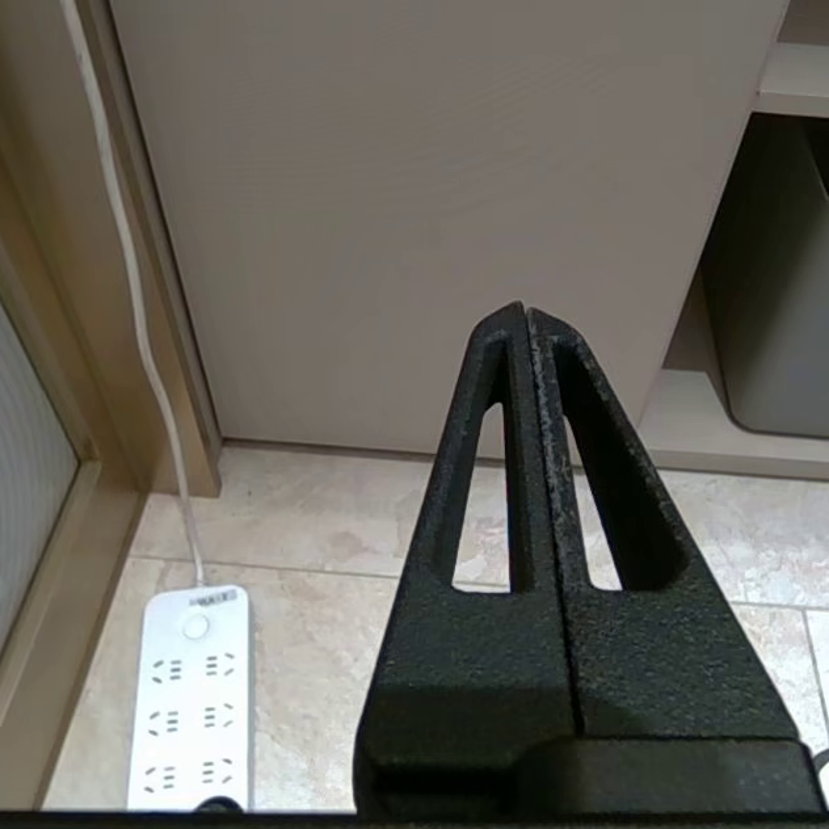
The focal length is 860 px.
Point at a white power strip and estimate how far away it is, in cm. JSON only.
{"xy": [192, 741], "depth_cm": 69.5}
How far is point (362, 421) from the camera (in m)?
0.856
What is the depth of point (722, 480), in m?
0.908
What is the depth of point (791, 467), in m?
0.901
